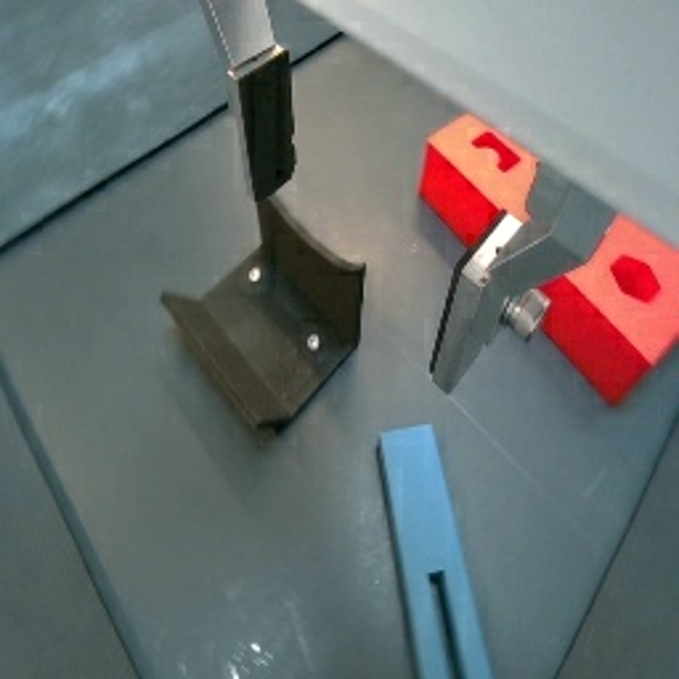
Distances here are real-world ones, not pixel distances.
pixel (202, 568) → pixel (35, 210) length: 31.7 centimetres
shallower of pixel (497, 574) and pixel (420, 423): pixel (497, 574)
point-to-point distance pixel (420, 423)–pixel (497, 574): 9.2 centimetres
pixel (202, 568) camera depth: 27.1 centimetres
